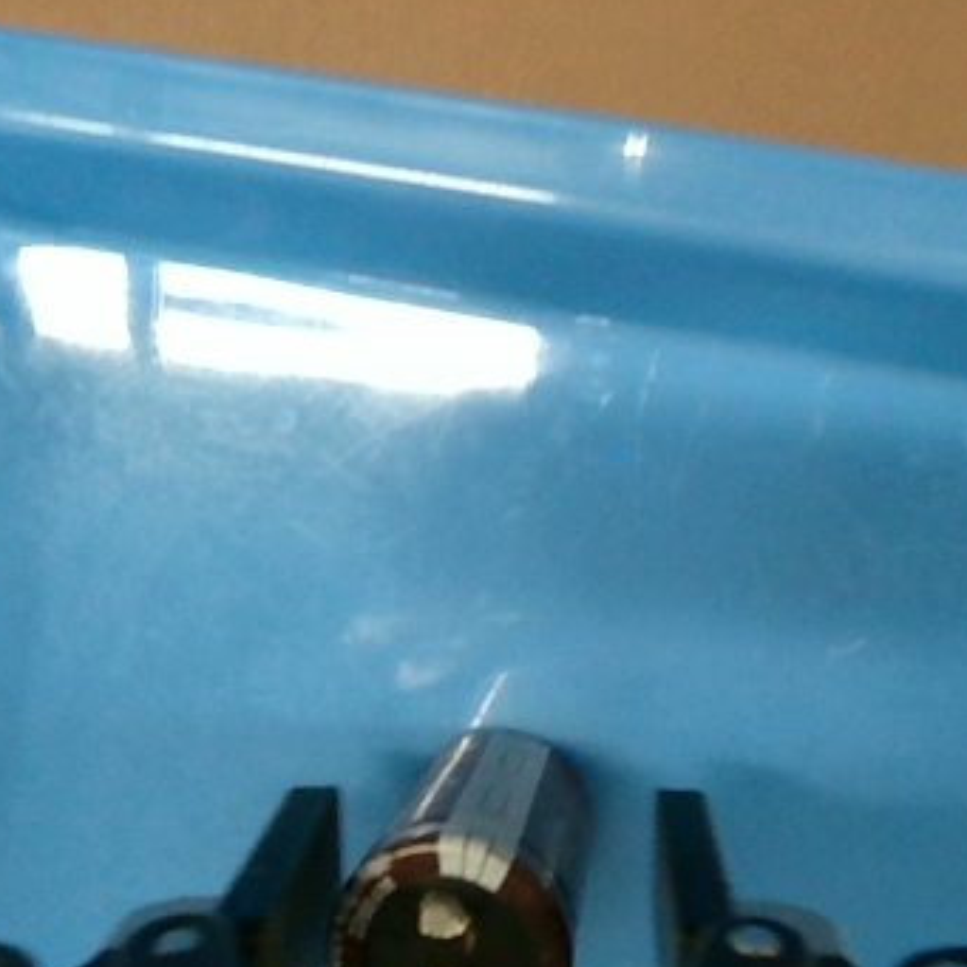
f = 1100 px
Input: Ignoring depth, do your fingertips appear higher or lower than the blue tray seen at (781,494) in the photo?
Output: lower
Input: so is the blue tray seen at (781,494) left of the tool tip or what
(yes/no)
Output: no
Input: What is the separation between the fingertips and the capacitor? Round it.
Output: ~4 centimeters
